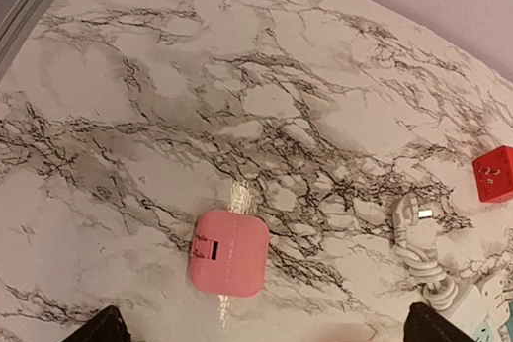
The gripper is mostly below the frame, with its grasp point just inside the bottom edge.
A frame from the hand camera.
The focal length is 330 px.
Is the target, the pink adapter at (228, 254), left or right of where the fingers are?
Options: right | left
left
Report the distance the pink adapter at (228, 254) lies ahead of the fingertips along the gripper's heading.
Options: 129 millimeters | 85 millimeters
129 millimeters
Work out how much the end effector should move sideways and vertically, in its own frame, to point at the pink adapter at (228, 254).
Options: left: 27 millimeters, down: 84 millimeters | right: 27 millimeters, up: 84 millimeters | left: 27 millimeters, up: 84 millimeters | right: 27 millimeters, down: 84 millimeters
left: 27 millimeters, down: 84 millimeters
